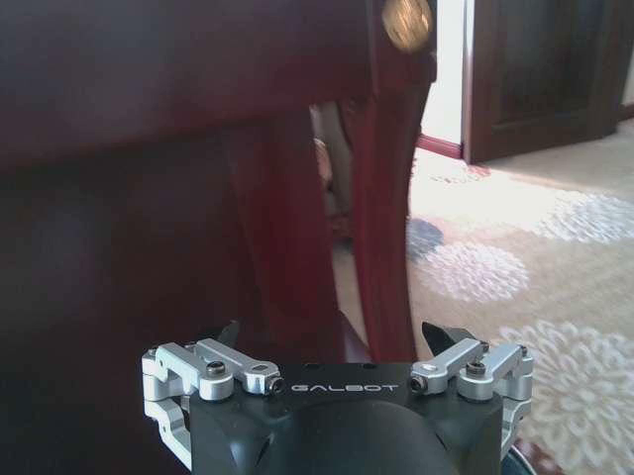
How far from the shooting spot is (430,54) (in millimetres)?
362

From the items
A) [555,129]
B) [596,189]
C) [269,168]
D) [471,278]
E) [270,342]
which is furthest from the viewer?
[555,129]

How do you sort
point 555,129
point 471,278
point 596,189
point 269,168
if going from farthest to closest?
point 555,129 → point 596,189 → point 471,278 → point 269,168

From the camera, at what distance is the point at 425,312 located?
109.8cm

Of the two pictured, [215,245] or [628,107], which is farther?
[628,107]

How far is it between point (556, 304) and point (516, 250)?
28.4cm

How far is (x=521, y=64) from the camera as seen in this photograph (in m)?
1.80

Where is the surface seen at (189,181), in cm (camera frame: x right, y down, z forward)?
(-23.8, -11.6, 75.6)

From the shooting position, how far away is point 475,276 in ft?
3.94

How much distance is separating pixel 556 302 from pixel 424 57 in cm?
95.4

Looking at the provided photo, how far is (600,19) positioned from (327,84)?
83.53 inches

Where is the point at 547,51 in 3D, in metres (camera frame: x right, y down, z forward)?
(1.104, -0.886, 1.789)

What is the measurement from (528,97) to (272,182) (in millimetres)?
1678

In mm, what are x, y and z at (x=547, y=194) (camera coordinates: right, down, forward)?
(988, -195, 1606)

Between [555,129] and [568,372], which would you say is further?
[555,129]

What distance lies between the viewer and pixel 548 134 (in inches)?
79.22

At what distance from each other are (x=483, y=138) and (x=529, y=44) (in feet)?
1.47

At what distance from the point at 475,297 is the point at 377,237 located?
736 millimetres

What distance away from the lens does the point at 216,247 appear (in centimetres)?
84.0

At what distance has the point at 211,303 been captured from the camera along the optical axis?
0.88 meters

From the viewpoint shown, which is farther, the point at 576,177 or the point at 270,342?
the point at 576,177

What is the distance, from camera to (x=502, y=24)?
1692 millimetres

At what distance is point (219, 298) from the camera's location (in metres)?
0.89
